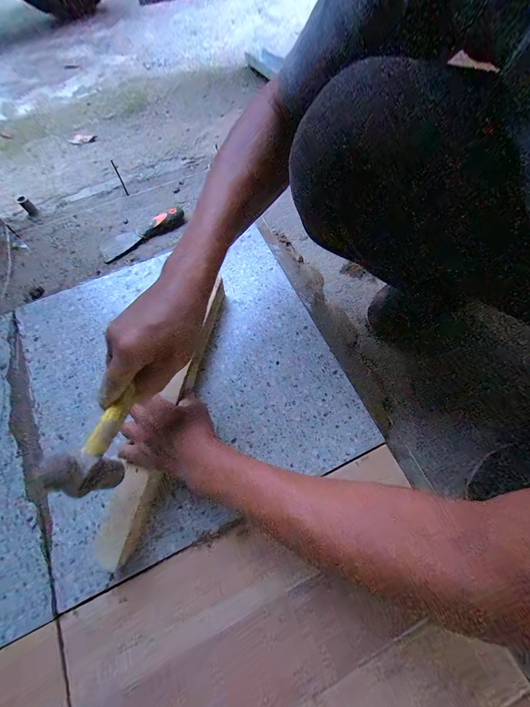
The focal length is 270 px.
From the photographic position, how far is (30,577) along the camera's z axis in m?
0.362

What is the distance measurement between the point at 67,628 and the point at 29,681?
0.056 meters

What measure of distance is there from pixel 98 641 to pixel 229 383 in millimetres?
363

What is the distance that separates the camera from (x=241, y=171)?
0.956ft

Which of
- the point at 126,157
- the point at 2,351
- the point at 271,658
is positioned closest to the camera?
the point at 271,658

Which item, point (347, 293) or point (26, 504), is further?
point (347, 293)

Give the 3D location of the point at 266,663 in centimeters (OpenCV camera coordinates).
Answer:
(0.2, 37.2, 32.1)

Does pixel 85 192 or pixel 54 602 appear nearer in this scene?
pixel 54 602

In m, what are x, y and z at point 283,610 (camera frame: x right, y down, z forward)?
(0.024, 0.323, 0.337)

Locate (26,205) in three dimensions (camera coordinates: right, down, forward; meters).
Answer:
(-0.565, -0.351, 0.636)

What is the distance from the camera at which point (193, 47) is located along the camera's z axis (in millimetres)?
1184

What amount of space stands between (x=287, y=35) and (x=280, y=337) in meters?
1.665

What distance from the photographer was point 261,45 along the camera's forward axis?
1.171 metres

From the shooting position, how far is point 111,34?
1210mm

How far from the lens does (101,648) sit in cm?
33.3

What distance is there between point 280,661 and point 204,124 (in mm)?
1270

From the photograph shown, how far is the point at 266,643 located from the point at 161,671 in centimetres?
13.1

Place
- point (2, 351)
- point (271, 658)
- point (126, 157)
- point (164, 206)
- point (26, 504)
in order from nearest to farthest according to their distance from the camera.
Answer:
point (271, 658) < point (26, 504) < point (2, 351) < point (164, 206) < point (126, 157)

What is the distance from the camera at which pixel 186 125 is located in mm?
880

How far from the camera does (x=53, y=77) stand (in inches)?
43.86

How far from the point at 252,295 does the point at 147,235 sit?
0.993ft

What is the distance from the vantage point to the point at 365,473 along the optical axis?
0.393 metres

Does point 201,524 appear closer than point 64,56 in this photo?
Yes
